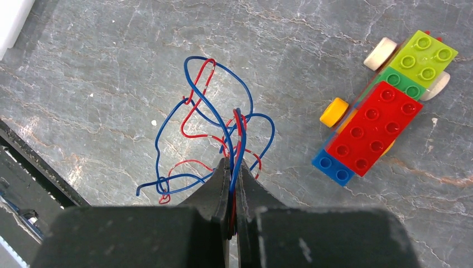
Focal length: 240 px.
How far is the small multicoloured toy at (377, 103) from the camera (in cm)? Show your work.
Physical span ≈ 12.7 cm
Endpoints: (320, 169), (435, 38)
Span in pixels = √((435 − 320)² + (169 − 38)²) = 174 px
Depth = focal length × physical span ÷ span in pixels = 240 × 12.7 ÷ 174 = 17.5 cm
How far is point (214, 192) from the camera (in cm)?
9.0
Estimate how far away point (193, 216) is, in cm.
3.6
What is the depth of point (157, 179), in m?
0.29
